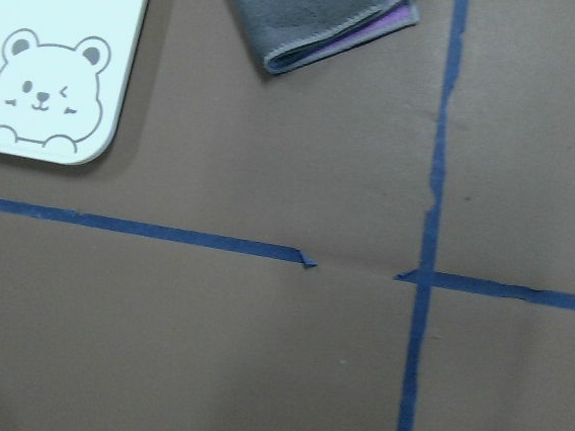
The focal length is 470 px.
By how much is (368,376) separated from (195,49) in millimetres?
277

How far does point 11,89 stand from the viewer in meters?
0.387

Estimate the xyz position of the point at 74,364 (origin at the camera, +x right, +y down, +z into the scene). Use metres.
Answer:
(-0.157, 0.110, 0.342)

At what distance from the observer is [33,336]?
1.151 ft

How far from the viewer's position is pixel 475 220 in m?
0.317

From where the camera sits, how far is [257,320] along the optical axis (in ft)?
1.077

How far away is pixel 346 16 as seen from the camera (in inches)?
13.56

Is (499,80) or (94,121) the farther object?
(94,121)

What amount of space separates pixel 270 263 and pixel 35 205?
19.5 centimetres

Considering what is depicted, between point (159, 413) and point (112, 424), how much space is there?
0.118ft

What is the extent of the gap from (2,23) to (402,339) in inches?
16.40

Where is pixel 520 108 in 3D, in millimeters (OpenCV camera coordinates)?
(160, -73, 325)

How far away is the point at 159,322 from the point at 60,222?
0.114 meters

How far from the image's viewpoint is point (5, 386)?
1.140 ft

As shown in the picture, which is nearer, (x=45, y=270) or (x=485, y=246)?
(x=485, y=246)

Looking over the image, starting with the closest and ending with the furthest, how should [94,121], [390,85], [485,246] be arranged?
[485,246] < [390,85] < [94,121]

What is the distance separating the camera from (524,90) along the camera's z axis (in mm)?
326

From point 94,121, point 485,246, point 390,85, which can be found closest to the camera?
point 485,246

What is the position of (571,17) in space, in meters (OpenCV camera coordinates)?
(0.198, -0.138, 0.330)

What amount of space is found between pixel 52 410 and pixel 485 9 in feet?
1.409

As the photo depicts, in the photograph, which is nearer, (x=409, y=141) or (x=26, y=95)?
(x=409, y=141)

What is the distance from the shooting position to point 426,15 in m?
0.346

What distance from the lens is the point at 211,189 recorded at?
1.144 feet
